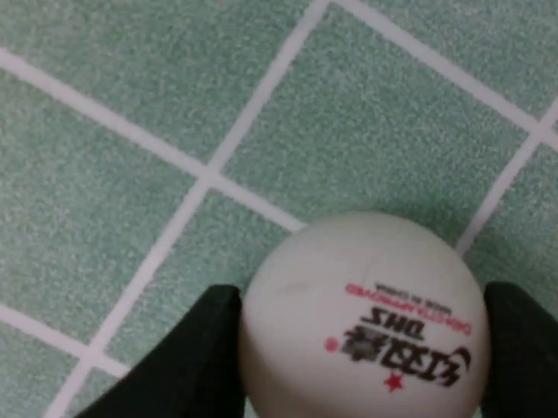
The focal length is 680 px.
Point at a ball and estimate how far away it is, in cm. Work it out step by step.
Location: (364, 334)
Edge pixels: (242, 315), (486, 315)
Span in the image = 486 - 242 = 244 px
Physical span: about 3.6 cm
Depth = focal length * physical span / span in the image = 680 * 3.6 / 244 = 10.0 cm
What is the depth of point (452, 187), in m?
0.128
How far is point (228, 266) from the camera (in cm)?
12.5
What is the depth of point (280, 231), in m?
0.125
